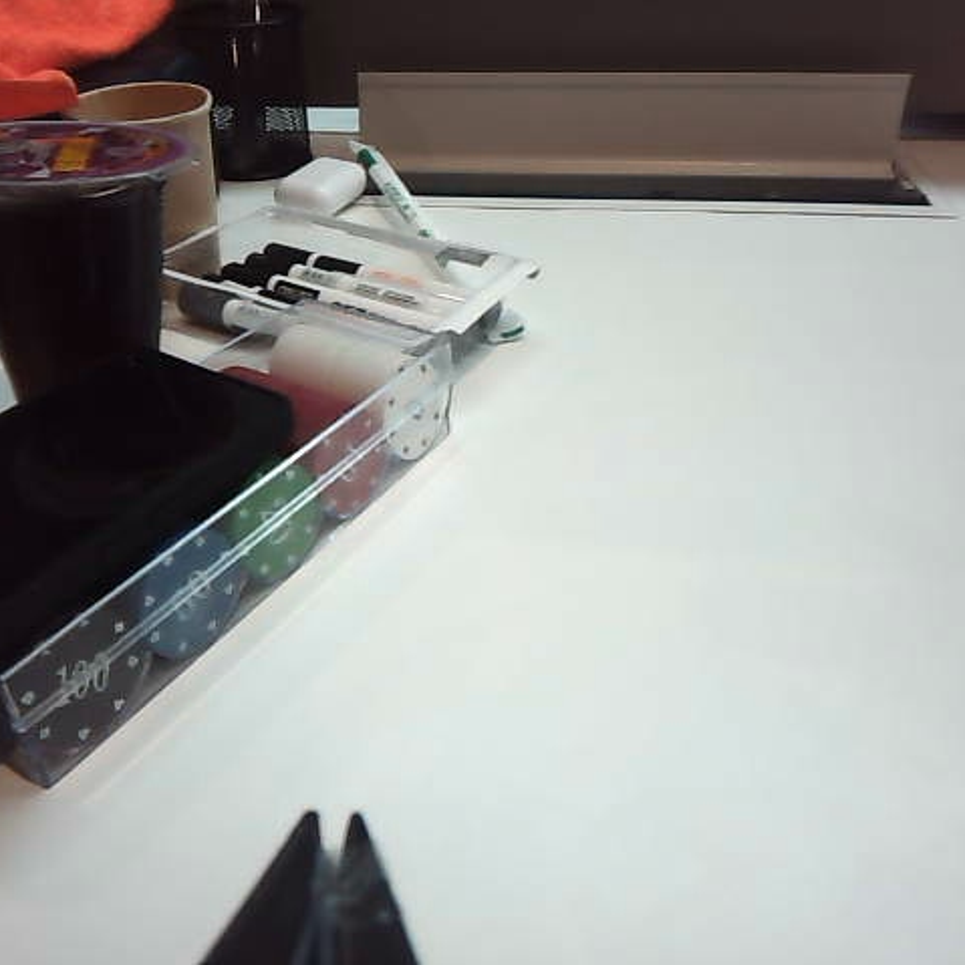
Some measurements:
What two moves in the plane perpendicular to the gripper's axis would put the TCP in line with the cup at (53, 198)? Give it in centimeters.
left 10.3 centimeters, up 2.0 centimeters
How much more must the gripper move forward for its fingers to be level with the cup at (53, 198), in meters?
0.218 meters
